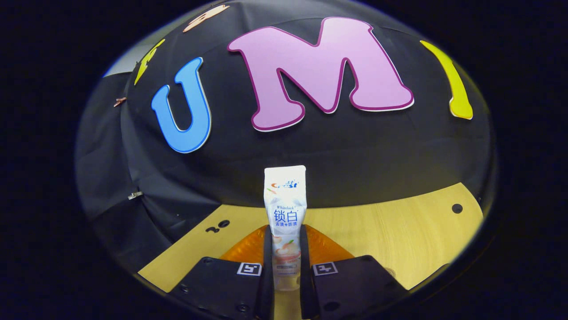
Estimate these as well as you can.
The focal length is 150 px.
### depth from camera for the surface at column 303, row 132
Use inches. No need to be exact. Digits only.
12

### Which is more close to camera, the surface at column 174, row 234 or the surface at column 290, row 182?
surface at column 290, row 182

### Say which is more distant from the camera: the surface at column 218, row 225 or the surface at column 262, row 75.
surface at column 218, row 225

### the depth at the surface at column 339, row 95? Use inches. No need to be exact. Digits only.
9

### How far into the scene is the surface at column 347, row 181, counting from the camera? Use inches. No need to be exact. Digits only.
14

